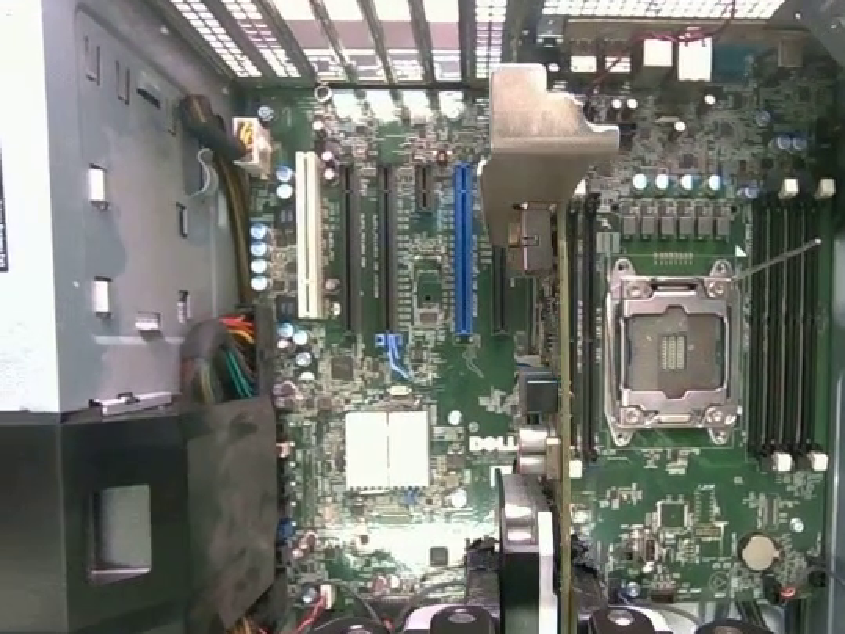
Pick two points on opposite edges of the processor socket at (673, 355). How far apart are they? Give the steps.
Real size ≈ 8.3 cm
Edges: (673, 276), (673, 427)
Size in pixels = 427 − 276 = 151 px
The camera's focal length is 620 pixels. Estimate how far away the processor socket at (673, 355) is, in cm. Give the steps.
Distance = focal length × real size / size in pixels = 620 × 8.3 / 151 = 34.1 cm
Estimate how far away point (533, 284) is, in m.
0.337
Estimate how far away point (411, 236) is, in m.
0.336
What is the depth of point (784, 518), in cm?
35.3
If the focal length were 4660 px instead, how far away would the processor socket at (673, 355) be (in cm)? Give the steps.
Distance = focal length × real size / size in pixels = 4660 × 8.3 / 151 = 256.1 cm
